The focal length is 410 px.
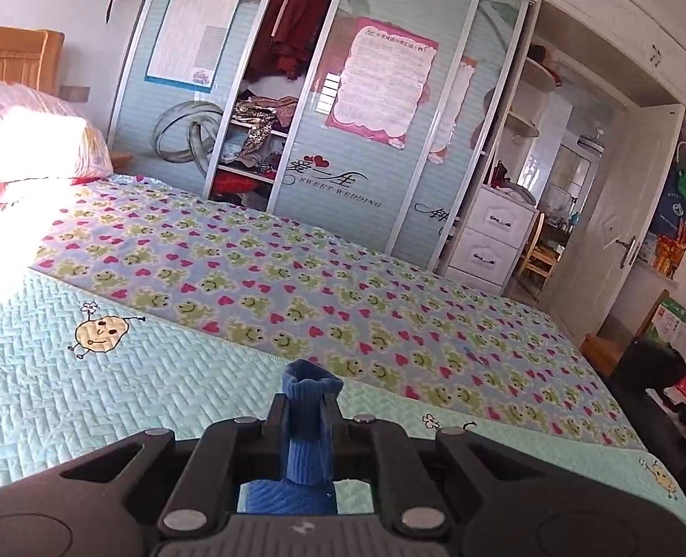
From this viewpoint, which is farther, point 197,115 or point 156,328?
point 197,115

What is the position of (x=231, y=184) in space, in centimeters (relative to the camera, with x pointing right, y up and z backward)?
(-61.0, 52.9, -213.9)

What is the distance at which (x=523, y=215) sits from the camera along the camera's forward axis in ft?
6.782

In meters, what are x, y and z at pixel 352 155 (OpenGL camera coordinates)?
(0.058, 0.635, -2.014)

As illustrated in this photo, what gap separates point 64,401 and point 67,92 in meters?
1.807

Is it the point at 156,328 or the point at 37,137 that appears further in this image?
the point at 37,137

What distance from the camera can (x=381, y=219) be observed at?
2131 millimetres

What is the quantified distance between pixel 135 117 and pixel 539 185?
407.2 centimetres

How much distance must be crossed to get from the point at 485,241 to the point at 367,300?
141.3 cm

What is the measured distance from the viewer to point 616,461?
63.0cm

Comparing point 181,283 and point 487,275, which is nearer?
point 181,283

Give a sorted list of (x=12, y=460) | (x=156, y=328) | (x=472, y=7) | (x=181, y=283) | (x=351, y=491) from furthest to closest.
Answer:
(x=472, y=7)
(x=181, y=283)
(x=156, y=328)
(x=351, y=491)
(x=12, y=460)

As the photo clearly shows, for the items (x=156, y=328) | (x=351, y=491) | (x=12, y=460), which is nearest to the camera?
(x=12, y=460)

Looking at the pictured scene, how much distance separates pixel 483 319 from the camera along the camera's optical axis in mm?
1109

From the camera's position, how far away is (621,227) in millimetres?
2119

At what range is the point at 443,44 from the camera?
5.854 feet

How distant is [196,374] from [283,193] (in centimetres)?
168.4

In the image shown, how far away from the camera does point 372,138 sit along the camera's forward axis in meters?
1.982

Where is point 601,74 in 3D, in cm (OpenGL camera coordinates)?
(183.9, 144.2, -212.8)

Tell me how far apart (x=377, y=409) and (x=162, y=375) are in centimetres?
31.5

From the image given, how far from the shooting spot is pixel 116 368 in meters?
0.461

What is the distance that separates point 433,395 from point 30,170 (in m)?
1.158

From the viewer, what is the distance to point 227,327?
0.660 meters
